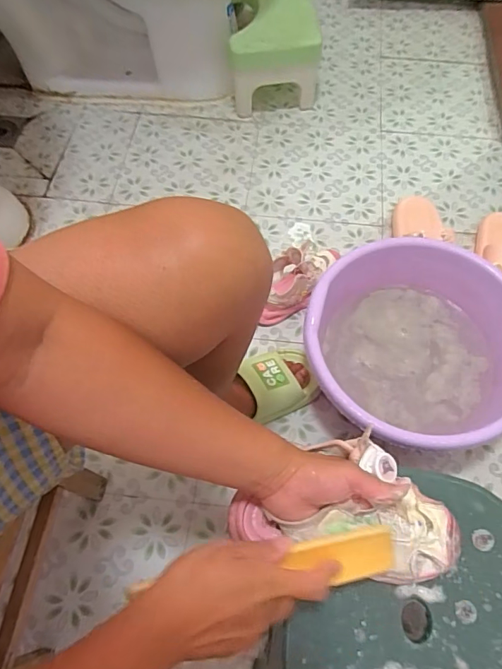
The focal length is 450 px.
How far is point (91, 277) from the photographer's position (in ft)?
1.109

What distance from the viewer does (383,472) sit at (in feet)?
1.258

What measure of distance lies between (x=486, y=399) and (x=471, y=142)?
0.712 m

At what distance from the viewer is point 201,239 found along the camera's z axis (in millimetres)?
338

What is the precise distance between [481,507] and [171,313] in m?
0.362

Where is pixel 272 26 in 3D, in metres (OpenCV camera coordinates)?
(0.053, -0.718, 1.062)

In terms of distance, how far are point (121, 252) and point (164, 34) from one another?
1.040 m

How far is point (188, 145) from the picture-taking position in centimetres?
114.5

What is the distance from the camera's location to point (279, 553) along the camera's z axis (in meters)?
0.344

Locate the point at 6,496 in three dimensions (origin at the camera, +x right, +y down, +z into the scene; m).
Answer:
(-0.209, 0.140, 0.397)

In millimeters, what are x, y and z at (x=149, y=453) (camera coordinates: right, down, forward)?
(-72, 86, 329)

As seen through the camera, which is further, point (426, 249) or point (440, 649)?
point (426, 249)

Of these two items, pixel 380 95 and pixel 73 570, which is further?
pixel 380 95

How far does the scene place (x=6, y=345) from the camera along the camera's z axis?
27.1 centimetres

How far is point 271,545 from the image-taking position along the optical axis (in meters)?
0.344

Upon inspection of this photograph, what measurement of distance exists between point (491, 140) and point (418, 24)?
0.496 meters

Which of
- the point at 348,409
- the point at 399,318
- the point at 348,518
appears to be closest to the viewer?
the point at 348,518

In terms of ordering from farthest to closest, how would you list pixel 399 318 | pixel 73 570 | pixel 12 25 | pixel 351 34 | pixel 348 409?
1. pixel 351 34
2. pixel 12 25
3. pixel 399 318
4. pixel 73 570
5. pixel 348 409

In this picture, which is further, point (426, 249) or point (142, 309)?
point (426, 249)

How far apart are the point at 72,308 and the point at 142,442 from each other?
0.103 m

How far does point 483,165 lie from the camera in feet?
3.449

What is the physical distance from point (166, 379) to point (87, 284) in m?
0.092

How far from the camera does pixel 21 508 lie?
42.1 cm
